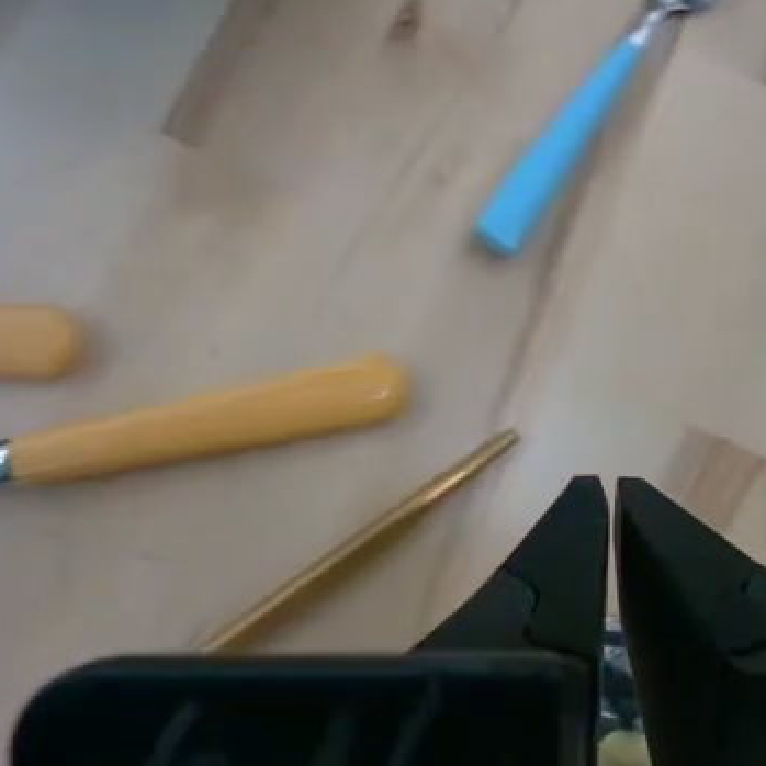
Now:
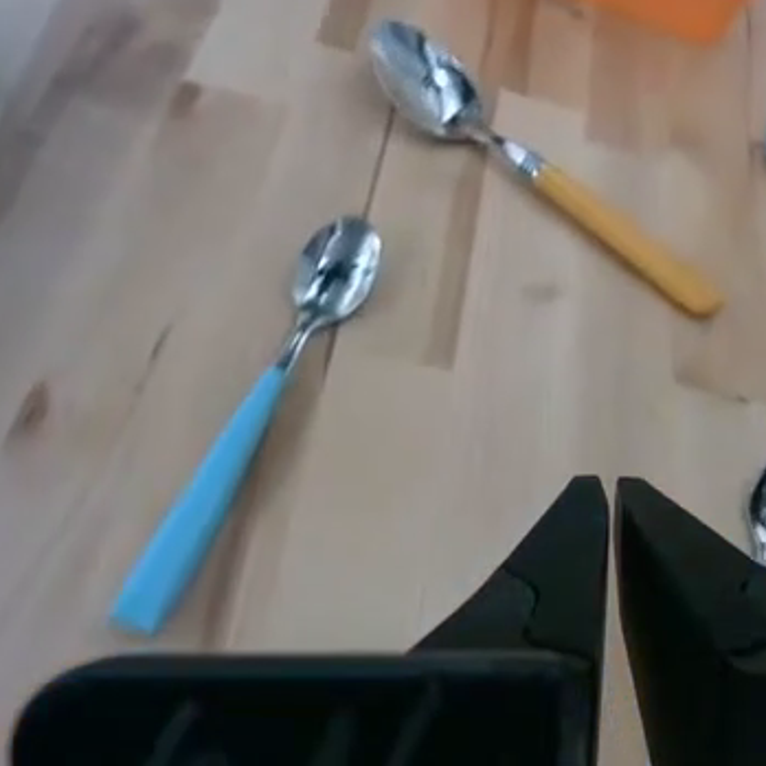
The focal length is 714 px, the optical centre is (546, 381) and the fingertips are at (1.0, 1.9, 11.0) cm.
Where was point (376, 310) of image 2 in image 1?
[723, 11]
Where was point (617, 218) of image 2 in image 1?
out of view
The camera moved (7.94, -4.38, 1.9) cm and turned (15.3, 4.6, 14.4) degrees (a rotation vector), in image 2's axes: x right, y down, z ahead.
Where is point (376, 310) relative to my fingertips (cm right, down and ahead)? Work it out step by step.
In image 1: (723, 11)
Lens distortion: small
Without the rotation = (723, 11) rotated by (-15.3, -4.6, -14.4) degrees = (585, 208)
Disparity in x = 585 - 376 = 209 px
Pixels from centre = 585 - 546 = 39 px
Depth = (focal length × move right - pixels from centre × move ahead) / disparity = (714 × 7.94 - 39 × 1.9) / 209 = (5669.16 - 74.1) / 209 = 5595.06 / 209 = 26.8 cm
Right of the camera = (x - centre x) × depth / focal length = (376 - 546) × 26.8 / 714 = -6.4 cm
Down from the camera = (y - centre y) × depth / focal length = (310 - 381) × 26.8 / 714 = -2.7 cm
Offset = (right, down, depth) - fingertips = (-6.4, -2.7, 26.8) - (1.0, 1.9, 11.0) = (-7.4, -4.6, 15.8) cm
Between the fingers? no
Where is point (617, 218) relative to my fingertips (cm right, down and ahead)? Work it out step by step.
In image 1: out of view, so can't triangulate
Depth by eye ≈ 30.9 cm
Right of the camera = (x - centre x) × depth / focal length = (617 - 546) × 30.9 / 714 = 3.1 cm
Down from the camera = (y - centre y) × depth / focal length = (218 - 381) × 30.9 / 714 = -7.1 cm
Offset = (right, down, depth) - fingertips = (3.1, -7.1, 30.9) - (1.0, 1.9, 11.0) = (2.1, -9.0, 19.9) cm
Between the fingers? no
